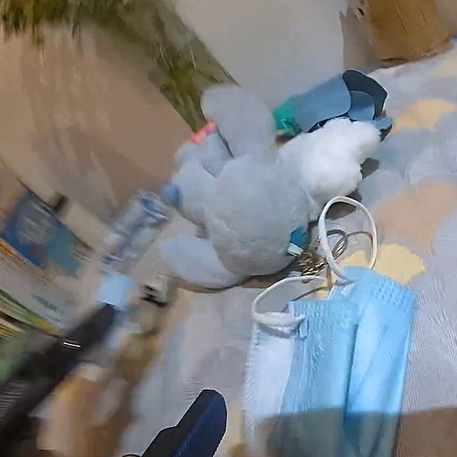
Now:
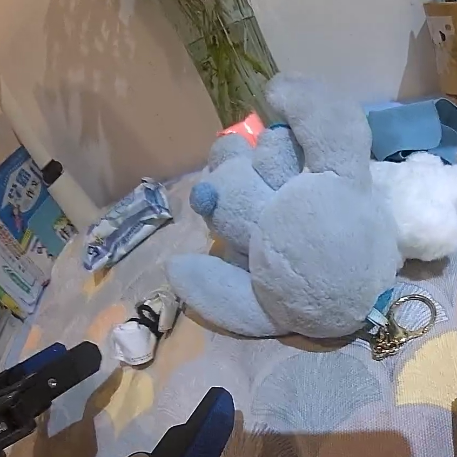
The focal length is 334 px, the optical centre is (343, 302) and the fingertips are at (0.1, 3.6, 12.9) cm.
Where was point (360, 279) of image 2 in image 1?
[270, 223]
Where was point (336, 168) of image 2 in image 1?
[247, 150]
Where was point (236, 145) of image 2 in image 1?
[188, 151]
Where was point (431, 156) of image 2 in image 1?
[339, 120]
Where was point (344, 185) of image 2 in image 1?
[254, 160]
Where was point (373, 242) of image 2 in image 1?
[275, 195]
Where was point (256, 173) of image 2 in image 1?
[202, 168]
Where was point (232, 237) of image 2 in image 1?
[195, 217]
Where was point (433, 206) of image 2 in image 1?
[332, 159]
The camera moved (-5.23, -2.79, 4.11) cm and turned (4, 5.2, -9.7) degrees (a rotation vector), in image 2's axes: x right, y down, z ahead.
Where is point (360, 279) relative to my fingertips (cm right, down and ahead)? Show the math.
In image 1: (270, 223)
Lens distortion: small
Corrected for the turn = (270, 223) rotated by (-4, -5.2, 9.7) degrees = (252, 232)
Shift in x = 252 − 360 = -108 px
Pixels from centre = 252 − 343 = -91 px
Depth = (focal length × move right − pixels from centre × move ahead) / shift = (334 × (-5.23) − (-91) × 4.11) / (-108) = (-1746.82 − (-374.01)) / (-108) = -1372.81 / (-108) = 12.7 cm
Right of the camera = (x − centre x) × depth / focal length = (360 − 343) × 12.7 / 334 = 0.6 cm
Down from the camera = (y − centre y) × depth / focal length = (279 − 302) × 12.7 / 334 = -0.9 cm
Offset = (right, down, depth) − fingertips = (0.6, -0.9, 12.7) − (0.1, 3.6, 12.9) = (0.5, -4.5, -0.2) cm
Between the fingers? no
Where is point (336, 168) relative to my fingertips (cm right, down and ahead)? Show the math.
In image 1: (247, 150)
Lens distortion: too large to triangulate
Depth ≈ 12.9 cm
Right of the camera ≈ -0.3 cm
Down from the camera ≈ -5.5 cm
Offset = (right, down, depth) − fingertips = (-0.3, -5.5, 12.9) − (0.1, 3.6, 12.9) = (-0.4, -9.1, 0.0) cm
Between the fingers? no
